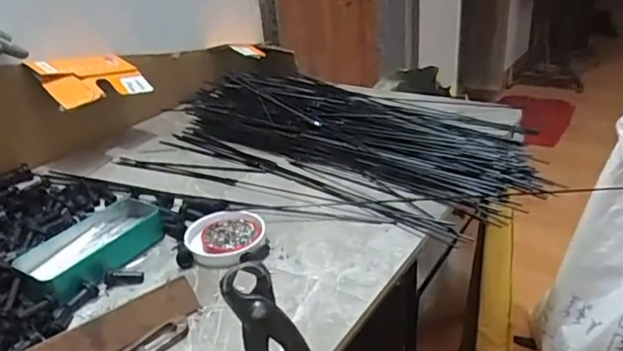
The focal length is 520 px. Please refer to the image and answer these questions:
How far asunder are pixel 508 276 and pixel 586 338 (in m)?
0.203

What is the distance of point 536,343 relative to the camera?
4.777 ft

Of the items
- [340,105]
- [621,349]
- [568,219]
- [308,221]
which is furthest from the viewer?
[568,219]

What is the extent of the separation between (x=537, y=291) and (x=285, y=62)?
1210 millimetres

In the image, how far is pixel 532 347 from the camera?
4.851 feet

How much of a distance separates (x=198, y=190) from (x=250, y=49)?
0.470 metres

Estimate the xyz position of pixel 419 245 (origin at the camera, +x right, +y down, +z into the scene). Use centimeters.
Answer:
(11.8, 7.6, 57.4)

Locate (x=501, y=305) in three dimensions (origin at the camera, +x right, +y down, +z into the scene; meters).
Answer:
(0.464, 0.317, 1.280)

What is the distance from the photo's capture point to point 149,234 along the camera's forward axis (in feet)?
2.022

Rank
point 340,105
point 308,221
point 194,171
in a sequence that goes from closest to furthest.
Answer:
1. point 308,221
2. point 194,171
3. point 340,105

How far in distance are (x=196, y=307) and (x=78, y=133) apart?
0.538 m

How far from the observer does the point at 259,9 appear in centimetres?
129.2

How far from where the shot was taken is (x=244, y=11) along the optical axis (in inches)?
50.68

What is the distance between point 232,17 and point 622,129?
93.1cm

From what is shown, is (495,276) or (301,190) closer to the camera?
(301,190)

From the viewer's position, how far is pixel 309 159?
76.9 centimetres

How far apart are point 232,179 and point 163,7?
765 millimetres

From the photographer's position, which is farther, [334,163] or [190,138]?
[190,138]

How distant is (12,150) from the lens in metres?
0.847

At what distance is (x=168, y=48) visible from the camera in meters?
1.432

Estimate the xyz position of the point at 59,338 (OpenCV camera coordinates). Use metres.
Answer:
(-0.217, 0.140, 0.452)

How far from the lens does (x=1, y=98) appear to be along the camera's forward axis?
0.799 meters

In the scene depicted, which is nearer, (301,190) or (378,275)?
(378,275)
